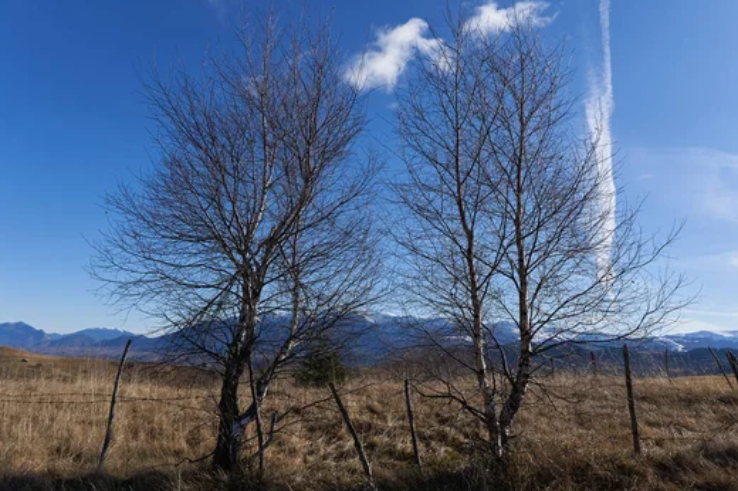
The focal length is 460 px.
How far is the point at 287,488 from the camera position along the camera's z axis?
21.4ft

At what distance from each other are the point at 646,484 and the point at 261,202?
680cm

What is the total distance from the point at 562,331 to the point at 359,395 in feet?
27.6

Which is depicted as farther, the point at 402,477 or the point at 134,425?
the point at 134,425

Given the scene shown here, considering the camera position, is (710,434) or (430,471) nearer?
(430,471)

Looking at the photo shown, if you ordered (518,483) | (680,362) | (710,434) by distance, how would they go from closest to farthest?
(518,483), (710,434), (680,362)

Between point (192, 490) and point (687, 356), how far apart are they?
1628cm

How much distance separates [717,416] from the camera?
11374 millimetres

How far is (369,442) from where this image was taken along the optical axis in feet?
31.9

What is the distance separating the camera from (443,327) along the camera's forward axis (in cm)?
730

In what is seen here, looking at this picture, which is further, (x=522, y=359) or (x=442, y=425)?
(x=442, y=425)

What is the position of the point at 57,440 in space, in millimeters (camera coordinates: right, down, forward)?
(-5979, 3750, 8754)

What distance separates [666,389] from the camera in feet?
49.9

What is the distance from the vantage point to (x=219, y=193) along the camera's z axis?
23.3ft

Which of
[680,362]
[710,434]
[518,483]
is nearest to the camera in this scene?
[518,483]

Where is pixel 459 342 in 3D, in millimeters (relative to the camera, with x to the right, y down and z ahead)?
(1401, 1519, 7213)

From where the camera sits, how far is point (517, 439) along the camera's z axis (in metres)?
7.24

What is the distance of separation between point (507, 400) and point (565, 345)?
3.84 ft

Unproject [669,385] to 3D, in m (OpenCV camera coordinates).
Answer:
(10.35, 4.84, 16.04)

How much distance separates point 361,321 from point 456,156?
3040 mm

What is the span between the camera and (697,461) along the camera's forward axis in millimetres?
6943

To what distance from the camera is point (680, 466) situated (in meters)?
6.93

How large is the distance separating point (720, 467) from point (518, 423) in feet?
14.3
